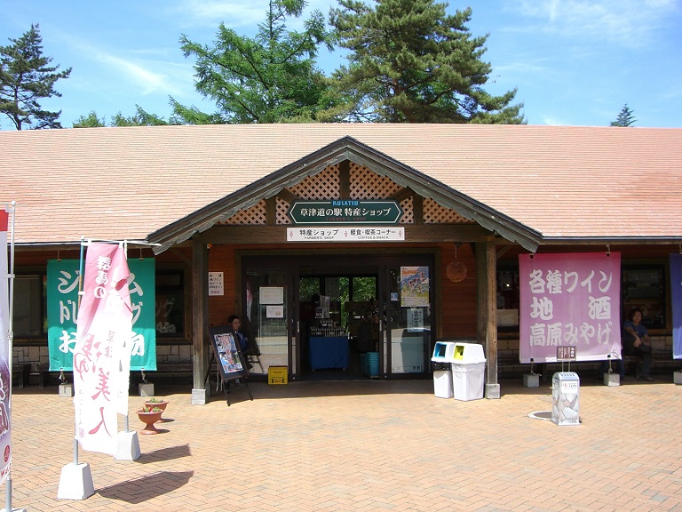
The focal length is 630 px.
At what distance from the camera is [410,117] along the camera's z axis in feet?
96.5

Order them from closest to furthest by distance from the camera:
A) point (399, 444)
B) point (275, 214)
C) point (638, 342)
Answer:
point (399, 444), point (275, 214), point (638, 342)

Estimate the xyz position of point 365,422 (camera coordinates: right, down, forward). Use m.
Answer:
(0.34, 2.35, 8.81)

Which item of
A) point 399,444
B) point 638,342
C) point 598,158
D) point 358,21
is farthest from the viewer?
point 358,21

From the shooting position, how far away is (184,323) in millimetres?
11789

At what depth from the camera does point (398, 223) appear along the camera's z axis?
10016 mm

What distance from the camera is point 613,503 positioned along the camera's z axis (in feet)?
18.6

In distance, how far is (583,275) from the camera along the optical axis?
36.7ft

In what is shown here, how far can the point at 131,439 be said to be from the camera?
23.5 ft

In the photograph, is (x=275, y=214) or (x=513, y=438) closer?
(x=513, y=438)

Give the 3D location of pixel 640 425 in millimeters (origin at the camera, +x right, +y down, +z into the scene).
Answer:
(4106, 2317, 8562)

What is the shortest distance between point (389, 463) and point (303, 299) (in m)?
10.5

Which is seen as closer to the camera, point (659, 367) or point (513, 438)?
point (513, 438)

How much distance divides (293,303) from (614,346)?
19.3ft

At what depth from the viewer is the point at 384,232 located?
9945 mm

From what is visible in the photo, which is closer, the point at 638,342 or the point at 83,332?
the point at 83,332

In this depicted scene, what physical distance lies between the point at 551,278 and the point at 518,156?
4.52m

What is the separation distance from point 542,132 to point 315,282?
7447 millimetres

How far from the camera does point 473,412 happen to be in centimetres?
937

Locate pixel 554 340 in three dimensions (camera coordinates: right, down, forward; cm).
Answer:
(378, 149, 1107)

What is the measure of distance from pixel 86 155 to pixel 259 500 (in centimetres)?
1128

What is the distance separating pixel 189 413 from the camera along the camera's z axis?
371 inches

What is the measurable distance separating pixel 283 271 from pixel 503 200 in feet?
14.5
